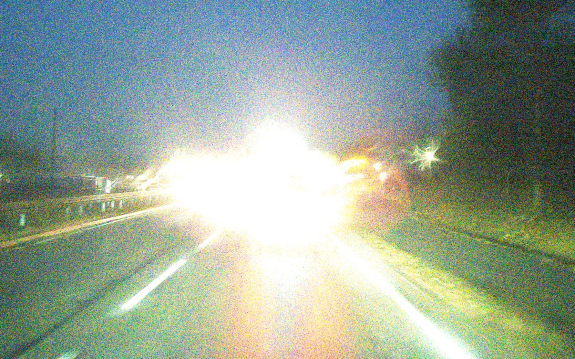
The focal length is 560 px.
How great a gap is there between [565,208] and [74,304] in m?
13.4

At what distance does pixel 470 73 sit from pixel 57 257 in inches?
876

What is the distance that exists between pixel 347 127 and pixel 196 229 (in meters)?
63.0

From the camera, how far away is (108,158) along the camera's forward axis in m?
22.0

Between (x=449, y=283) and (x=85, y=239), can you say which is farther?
(x=85, y=239)

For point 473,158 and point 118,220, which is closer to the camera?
point 118,220

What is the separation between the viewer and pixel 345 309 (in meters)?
6.80

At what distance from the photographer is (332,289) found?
782cm

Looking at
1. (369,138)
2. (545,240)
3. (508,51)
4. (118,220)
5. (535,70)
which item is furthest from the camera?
(369,138)

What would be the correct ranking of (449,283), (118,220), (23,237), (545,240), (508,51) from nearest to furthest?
1. (449,283)
2. (23,237)
3. (545,240)
4. (508,51)
5. (118,220)

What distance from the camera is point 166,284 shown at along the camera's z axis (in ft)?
27.1

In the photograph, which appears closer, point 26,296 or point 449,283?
point 26,296

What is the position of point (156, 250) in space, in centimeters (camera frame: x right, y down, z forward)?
(-284, 146, 1205)

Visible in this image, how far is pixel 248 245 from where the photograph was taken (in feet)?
38.5

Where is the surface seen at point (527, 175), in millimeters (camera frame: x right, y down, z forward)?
(7380, -119, 17137)

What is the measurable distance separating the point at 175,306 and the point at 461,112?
24571 mm

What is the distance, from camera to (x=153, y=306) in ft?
22.5

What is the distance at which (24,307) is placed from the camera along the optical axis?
6544mm

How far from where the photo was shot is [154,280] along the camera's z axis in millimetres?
8270

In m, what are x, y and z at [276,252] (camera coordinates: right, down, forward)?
(-0.24, 1.46, 11.67)

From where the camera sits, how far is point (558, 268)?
30.6 ft

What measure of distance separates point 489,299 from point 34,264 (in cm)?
732

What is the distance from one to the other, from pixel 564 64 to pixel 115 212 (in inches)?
653
